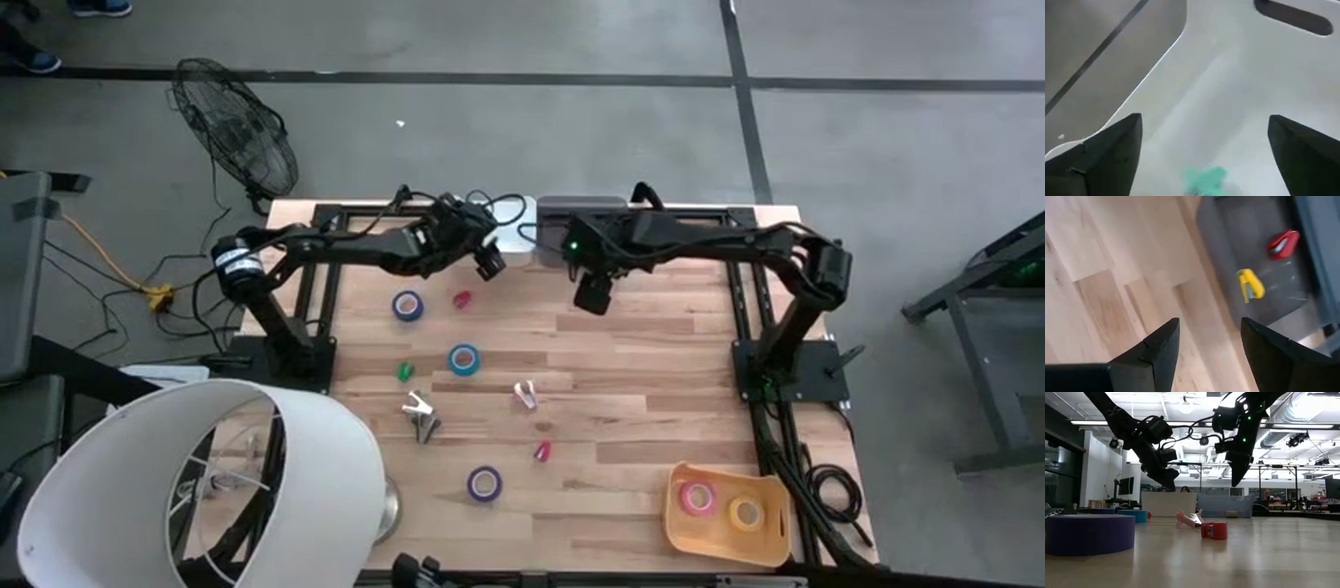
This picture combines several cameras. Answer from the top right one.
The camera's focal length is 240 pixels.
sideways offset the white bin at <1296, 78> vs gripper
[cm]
7.7 cm right
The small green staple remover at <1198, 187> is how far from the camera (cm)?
18.7 cm
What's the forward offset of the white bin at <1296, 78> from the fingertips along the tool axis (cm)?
8.5 cm
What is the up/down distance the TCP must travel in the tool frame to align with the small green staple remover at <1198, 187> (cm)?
8.0 cm down
